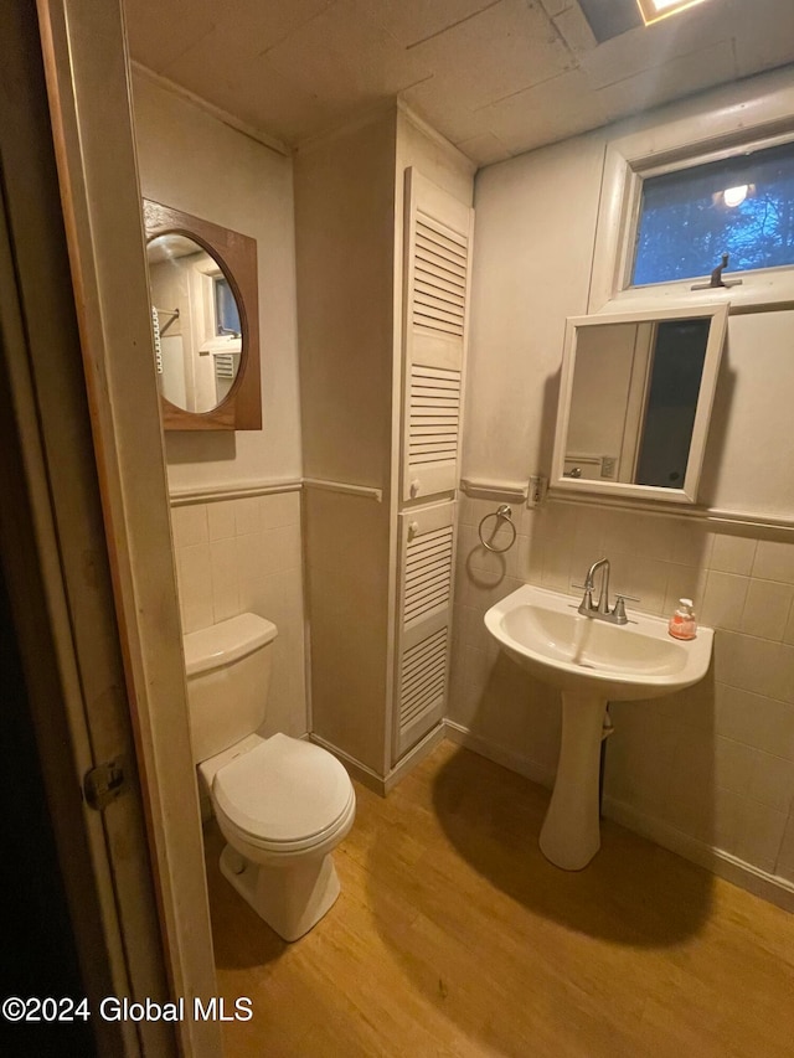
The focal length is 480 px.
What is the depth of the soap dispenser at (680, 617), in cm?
140.8
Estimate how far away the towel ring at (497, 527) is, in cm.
177.2
